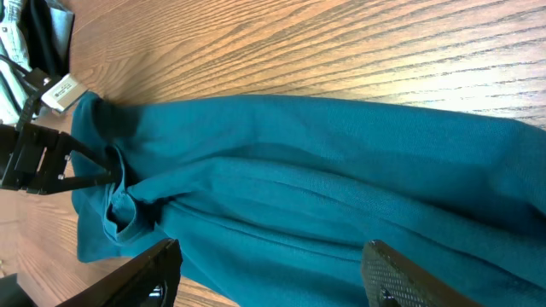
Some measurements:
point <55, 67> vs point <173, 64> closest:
point <173, 64>
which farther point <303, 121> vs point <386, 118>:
point <303, 121>
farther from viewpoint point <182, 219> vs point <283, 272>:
point <182, 219>
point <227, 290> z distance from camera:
27 centimetres
